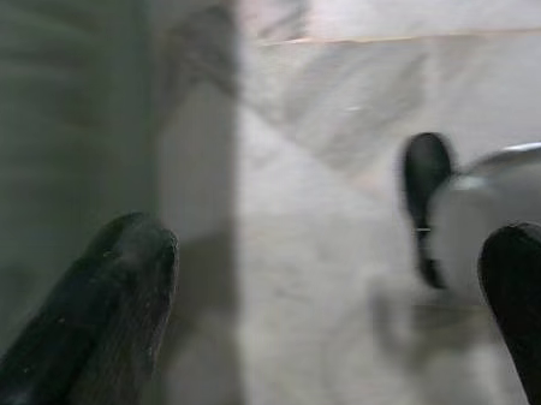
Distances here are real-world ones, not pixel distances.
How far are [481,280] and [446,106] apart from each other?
536mm

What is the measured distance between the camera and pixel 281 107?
626mm

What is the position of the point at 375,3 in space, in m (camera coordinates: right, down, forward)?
(0.129, -0.244, 0.593)

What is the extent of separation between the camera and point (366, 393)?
25.69 inches

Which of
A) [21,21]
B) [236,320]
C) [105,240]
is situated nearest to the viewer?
[105,240]

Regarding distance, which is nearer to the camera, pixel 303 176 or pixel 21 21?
pixel 21 21

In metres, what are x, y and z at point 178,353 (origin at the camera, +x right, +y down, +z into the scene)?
(-0.129, 0.214, 0.695)

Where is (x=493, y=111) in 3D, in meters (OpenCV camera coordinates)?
(0.273, -0.112, 0.584)

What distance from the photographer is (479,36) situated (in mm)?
578

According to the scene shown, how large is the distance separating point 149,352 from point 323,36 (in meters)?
0.579

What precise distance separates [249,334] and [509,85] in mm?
462

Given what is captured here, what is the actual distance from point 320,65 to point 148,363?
1.871 feet

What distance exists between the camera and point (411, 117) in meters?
0.602

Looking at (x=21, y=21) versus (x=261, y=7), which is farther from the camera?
(x=261, y=7)

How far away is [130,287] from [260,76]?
1.892ft

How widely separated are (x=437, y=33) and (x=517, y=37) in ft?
0.312

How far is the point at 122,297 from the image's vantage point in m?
0.073

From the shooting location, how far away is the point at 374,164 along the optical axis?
616mm

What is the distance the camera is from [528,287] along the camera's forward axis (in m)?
0.084

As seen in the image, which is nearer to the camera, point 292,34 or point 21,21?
point 21,21

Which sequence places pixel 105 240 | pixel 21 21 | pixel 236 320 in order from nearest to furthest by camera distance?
1. pixel 105 240
2. pixel 21 21
3. pixel 236 320

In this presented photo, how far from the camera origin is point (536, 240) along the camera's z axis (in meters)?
0.086

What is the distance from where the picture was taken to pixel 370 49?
601mm
